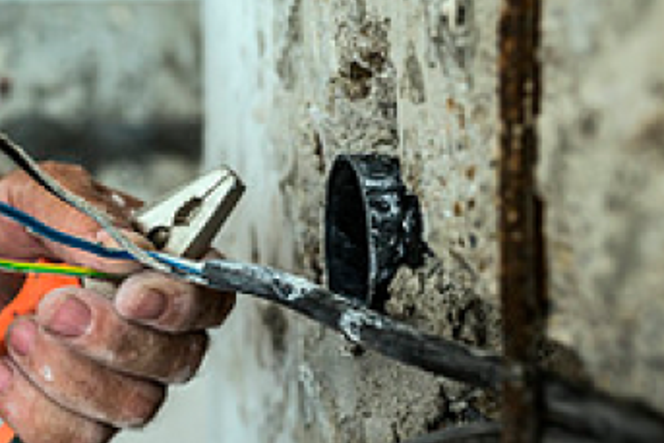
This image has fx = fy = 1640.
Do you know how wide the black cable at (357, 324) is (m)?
About 0.011 m across.
